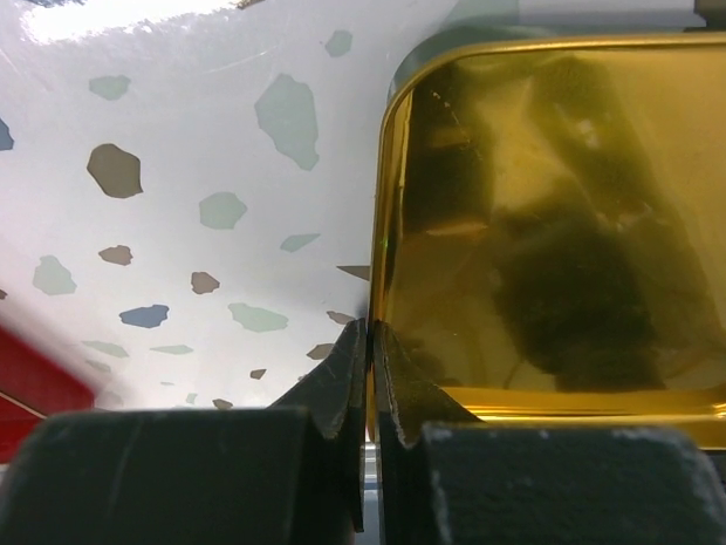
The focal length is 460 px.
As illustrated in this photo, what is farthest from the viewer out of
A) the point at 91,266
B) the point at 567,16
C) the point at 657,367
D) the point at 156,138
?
the point at 657,367

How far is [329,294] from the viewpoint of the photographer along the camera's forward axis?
0.14m

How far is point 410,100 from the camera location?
0.302 feet

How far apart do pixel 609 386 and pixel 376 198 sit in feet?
0.41

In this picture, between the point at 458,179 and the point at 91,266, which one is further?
the point at 91,266

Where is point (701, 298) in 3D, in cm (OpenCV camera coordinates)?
(10.0, 0.8, 13.2)

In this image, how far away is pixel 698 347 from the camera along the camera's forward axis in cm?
15.1

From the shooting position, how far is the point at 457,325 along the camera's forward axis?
14.7cm

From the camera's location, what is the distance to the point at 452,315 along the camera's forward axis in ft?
0.47

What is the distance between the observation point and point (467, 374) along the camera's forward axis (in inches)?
6.67

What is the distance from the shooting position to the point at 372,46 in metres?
0.09

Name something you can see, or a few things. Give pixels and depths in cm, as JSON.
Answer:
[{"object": "gold lid", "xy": [553, 224], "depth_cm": 11.4}]

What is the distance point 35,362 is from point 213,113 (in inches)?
5.43

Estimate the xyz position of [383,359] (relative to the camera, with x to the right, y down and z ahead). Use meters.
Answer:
(0.005, 0.021, 0.109)

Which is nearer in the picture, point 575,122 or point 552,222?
point 575,122

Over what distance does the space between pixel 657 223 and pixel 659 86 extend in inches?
1.52

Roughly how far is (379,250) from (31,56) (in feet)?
0.27

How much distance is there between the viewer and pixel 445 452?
0.03 meters
